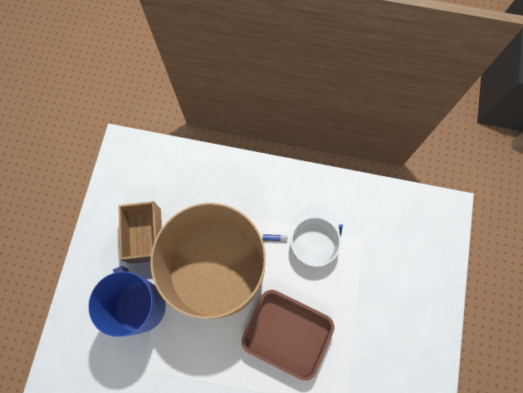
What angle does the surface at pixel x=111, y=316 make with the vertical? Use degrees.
about 3 degrees

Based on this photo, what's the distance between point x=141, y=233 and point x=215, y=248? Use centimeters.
about 16.5 cm

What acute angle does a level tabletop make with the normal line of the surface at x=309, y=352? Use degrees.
about 90 degrees

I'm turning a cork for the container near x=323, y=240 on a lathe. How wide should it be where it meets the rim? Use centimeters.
about 9.7 cm

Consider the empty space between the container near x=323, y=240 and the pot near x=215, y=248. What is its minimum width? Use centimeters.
about 6.0 cm

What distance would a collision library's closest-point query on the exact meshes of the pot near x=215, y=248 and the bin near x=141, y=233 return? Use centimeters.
about 1.3 cm

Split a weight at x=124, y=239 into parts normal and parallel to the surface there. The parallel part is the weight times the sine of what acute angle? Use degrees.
about 89 degrees

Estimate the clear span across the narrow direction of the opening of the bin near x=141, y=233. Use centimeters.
about 6.5 cm

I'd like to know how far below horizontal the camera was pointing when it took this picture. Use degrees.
about 76 degrees

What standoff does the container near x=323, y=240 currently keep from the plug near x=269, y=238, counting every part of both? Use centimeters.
about 0.8 cm

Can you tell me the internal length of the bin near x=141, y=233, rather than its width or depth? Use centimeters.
about 10.4 cm

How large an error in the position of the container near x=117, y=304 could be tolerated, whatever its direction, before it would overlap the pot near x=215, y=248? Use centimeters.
about 1.4 cm

